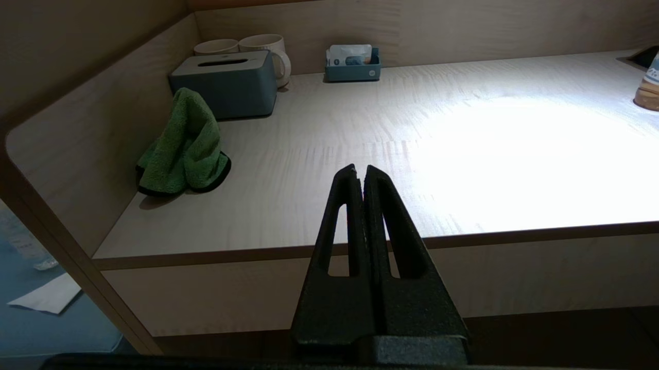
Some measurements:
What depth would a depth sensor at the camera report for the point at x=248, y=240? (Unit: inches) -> 14.5 in
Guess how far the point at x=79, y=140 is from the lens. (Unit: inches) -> 14.0 in
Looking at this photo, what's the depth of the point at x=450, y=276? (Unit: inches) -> 15.3 in
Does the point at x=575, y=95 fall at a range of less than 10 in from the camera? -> no
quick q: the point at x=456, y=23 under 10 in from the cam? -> no
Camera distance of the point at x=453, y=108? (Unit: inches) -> 22.8 in
